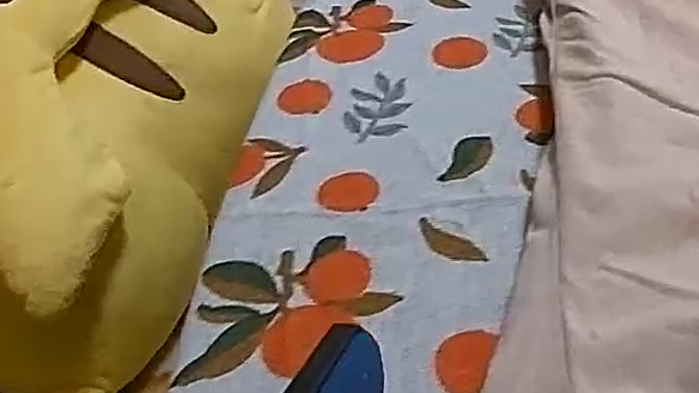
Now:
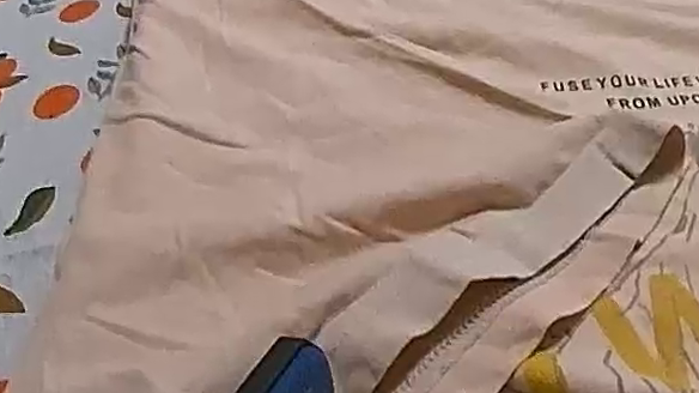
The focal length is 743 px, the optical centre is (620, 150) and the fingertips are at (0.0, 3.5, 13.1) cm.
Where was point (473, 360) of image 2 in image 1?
out of view
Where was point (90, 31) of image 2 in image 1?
out of view
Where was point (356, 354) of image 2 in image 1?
out of view
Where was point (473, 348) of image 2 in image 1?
out of view
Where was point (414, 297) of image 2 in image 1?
out of view
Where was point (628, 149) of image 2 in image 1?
out of view
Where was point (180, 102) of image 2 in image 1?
[640, 66]
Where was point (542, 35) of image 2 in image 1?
out of view
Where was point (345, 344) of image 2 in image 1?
out of view
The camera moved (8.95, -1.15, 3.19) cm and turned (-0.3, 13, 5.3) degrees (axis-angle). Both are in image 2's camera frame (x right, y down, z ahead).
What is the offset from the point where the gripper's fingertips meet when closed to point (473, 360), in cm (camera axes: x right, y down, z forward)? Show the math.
In image 1: out of view, so can't triangulate
Depth by eye ≈ 16.7 cm
Right of the camera ≈ -3.4 cm
Down from the camera ≈ 4.9 cm
Offset = (right, down, depth) − fingertips = (-3.4, 4.9, 16.7) − (0.0, 3.5, 13.1) = (-3.4, 1.4, 3.6) cm
Is that point where the fingertips would close? no
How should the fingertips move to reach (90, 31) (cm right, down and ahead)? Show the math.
In image 1: out of view, so can't triangulate
Depth by eye ≈ 25.3 cm
Right of the camera ≈ -22.5 cm
Down from the camera ≈ -5.0 cm
Offset = (right, down, depth) − fingertips = (-22.5, -5.0, 25.3) − (0.0, 3.5, 13.1) = (-22.5, -8.5, 12.2) cm
Is that point where the fingertips would close? no
